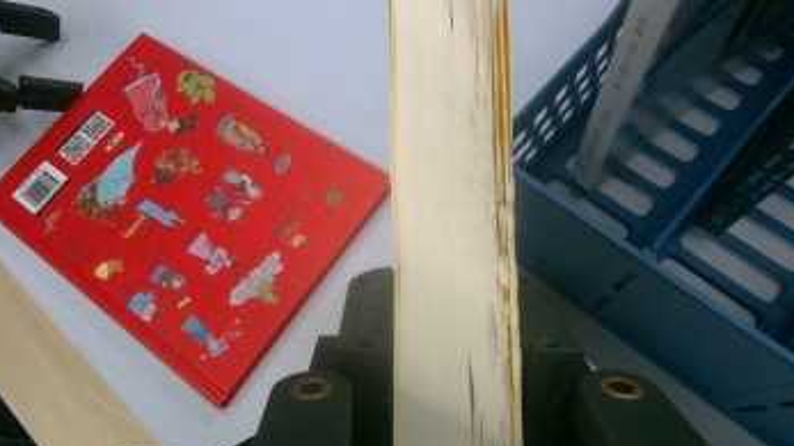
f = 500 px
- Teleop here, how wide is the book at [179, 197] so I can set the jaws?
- 173 mm
